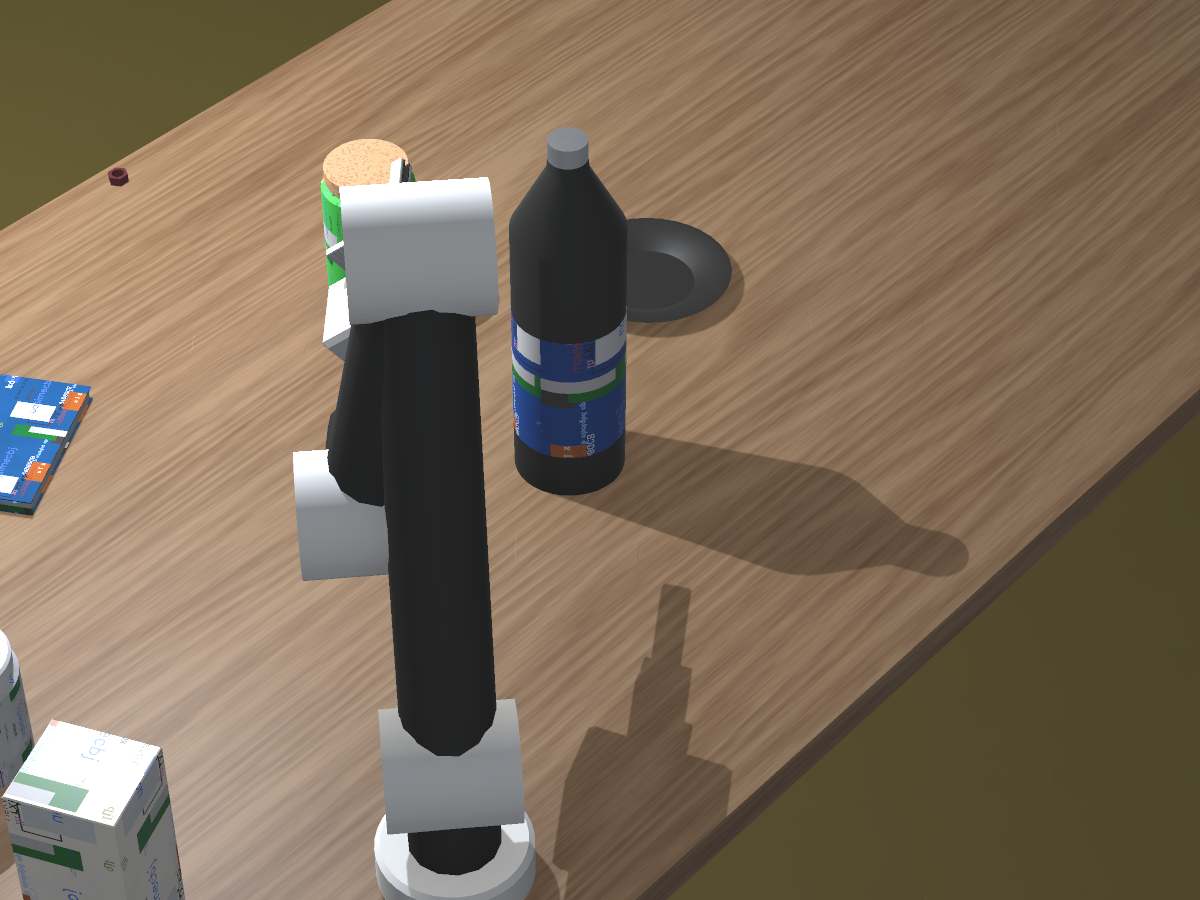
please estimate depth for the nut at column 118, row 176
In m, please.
2.51
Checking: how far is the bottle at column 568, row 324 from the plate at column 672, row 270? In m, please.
0.34
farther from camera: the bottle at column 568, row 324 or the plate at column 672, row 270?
plate
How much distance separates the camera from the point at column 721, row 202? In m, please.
2.48
